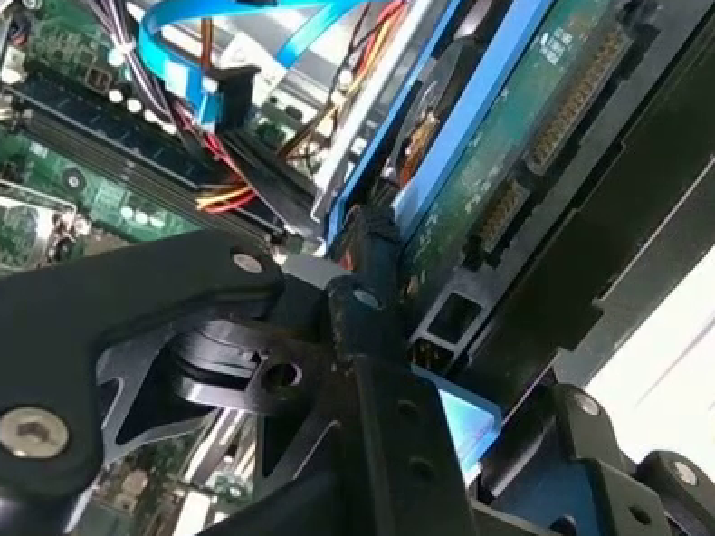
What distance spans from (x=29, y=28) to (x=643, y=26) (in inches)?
12.37

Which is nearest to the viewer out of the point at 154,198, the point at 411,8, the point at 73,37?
the point at 411,8

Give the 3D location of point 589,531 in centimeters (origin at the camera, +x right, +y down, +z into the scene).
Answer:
(2.9, 3.3, 8.7)

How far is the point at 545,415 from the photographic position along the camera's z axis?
0.384 feet

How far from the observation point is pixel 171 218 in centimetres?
37.9

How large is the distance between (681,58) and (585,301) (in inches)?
1.52

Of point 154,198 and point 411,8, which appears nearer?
point 411,8

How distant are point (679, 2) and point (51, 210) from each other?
0.34 metres

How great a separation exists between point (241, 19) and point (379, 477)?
31.4cm

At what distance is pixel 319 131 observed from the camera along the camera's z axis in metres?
0.31

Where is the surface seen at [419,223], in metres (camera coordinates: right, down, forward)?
(0.012, -0.009, 0.145)

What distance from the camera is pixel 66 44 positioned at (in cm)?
34.3

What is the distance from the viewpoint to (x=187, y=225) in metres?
0.38

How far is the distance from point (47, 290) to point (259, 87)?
0.23m

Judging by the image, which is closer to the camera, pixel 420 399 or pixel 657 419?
pixel 420 399

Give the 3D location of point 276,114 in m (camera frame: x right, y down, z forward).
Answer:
(-0.039, -0.074, 0.358)

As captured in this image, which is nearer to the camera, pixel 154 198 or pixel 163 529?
pixel 154 198

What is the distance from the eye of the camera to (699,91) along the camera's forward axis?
9.9cm

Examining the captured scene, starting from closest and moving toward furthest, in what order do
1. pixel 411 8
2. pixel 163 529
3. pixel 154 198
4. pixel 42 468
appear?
pixel 42 468
pixel 411 8
pixel 154 198
pixel 163 529

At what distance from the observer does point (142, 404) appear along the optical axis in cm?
10.2

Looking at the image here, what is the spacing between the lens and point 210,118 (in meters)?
0.18

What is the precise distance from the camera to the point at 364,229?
0.15m

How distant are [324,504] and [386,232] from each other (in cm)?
7.9
